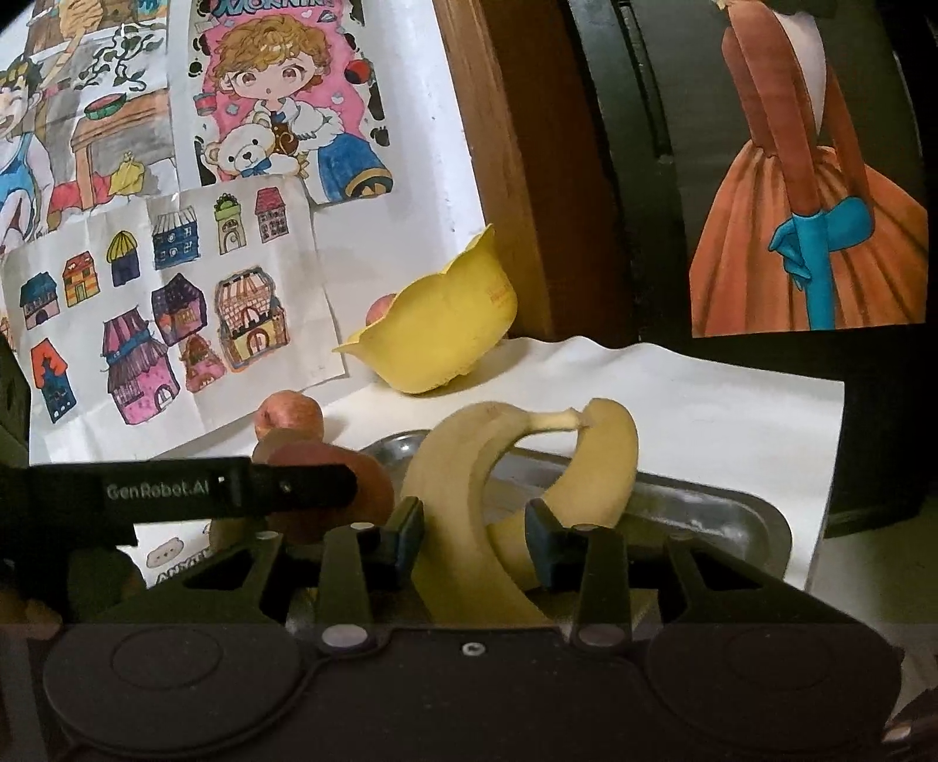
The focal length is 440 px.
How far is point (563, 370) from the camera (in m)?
0.448
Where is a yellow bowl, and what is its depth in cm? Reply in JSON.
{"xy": [444, 341], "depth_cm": 39.6}
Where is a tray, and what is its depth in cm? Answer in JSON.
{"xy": [733, 523], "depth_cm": 17.7}
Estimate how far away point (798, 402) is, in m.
0.282
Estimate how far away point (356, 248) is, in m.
0.507
